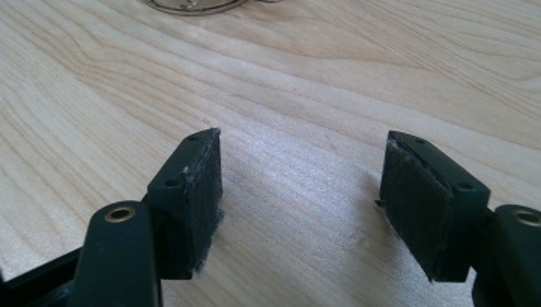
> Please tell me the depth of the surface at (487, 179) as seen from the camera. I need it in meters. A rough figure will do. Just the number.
0.11
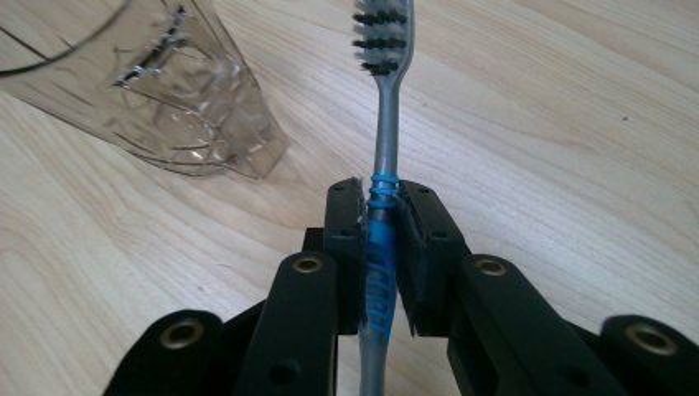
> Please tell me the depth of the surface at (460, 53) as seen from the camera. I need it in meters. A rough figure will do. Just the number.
0.19
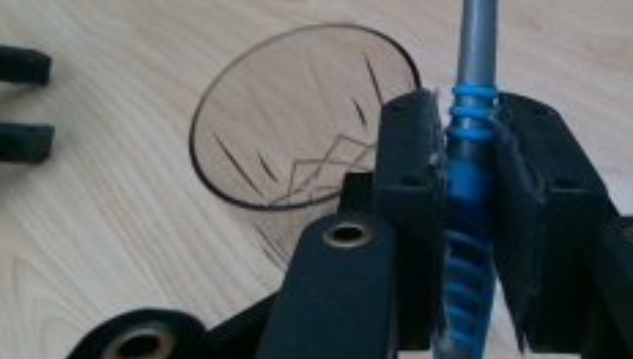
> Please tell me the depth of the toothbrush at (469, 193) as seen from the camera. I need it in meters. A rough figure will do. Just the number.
0.09
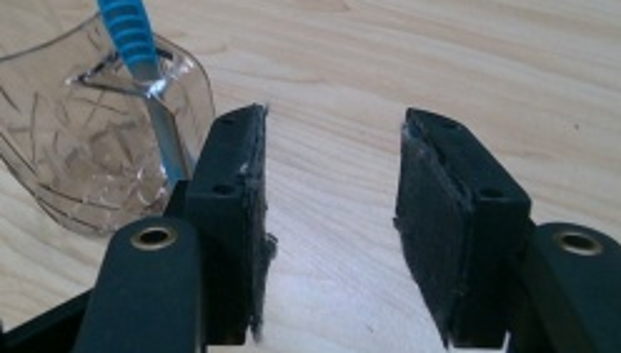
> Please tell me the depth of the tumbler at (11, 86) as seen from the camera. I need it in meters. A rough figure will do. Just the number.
0.16
